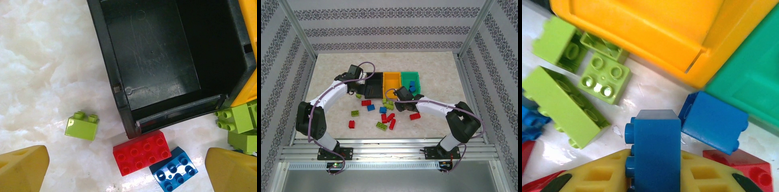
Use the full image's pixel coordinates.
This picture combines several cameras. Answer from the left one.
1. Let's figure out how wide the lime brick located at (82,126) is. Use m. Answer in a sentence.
The lime brick located at (82,126) is approximately 0.032 m in width.
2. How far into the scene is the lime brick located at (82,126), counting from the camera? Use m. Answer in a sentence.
The camera's distance to the lime brick located at (82,126) comes out to 0.168 m.
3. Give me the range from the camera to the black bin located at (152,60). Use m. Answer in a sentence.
The range from the camera to the black bin located at (152,60) is 0.201 m.
